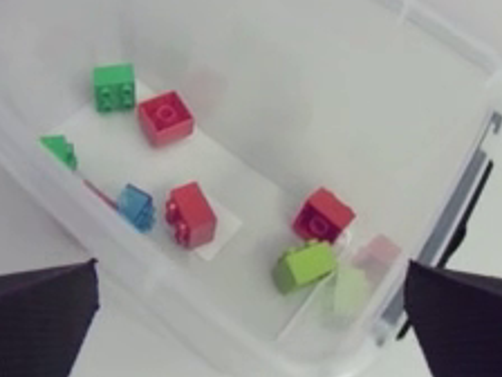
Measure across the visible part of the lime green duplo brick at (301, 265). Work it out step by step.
Actual size ~ 3.9 cm
Edges: (274, 276), (333, 254)
Size in the image = sqrt((333 - 274)**2 + (276 - 254)**2) = 63 px
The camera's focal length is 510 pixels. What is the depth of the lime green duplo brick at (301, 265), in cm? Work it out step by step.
Distance from the camera = focal length * actual size / size in the image = 510 * 3.9 / 63 = 31.6 cm
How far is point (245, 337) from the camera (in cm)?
13.9
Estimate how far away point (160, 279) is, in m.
0.146
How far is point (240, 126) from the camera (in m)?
0.365
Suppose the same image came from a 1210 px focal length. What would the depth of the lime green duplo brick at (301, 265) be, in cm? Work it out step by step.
Distance from the camera = focal length * actual size / size in the image = 1210 * 3.9 / 63 = 74.9 cm
